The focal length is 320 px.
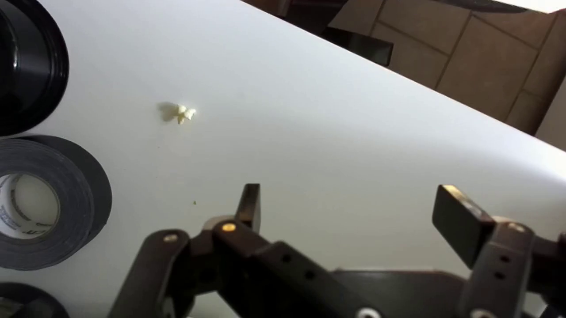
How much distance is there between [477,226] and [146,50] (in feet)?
1.316

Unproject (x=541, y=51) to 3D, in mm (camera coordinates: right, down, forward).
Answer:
(976, -414, 1235)

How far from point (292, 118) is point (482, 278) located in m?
0.357

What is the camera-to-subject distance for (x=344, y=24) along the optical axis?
1.169m

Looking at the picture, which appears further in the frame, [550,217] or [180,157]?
[550,217]

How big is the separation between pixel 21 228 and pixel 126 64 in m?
0.235

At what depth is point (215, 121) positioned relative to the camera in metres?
0.419

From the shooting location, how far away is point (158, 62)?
0.403 meters

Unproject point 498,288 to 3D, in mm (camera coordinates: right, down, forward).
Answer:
(51, 31, 78)

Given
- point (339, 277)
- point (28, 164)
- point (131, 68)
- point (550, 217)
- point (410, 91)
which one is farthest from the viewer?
point (550, 217)

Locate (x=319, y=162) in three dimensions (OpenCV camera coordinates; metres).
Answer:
(0.047, 0.003, 0.439)

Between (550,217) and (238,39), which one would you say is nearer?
(238,39)

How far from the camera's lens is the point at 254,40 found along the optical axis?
40.8cm

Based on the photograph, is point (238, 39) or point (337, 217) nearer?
point (238, 39)

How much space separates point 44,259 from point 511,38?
4.995ft

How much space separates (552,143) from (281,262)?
149.9 cm

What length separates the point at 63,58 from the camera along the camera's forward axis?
15.40 inches

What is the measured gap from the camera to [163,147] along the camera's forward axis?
0.419 meters

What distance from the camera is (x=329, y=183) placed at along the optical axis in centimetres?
44.4

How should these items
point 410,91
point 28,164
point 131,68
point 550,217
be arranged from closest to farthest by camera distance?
point 28,164
point 131,68
point 410,91
point 550,217

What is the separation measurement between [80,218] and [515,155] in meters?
0.574

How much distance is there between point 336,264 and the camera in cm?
46.5

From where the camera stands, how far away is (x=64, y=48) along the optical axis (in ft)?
1.281
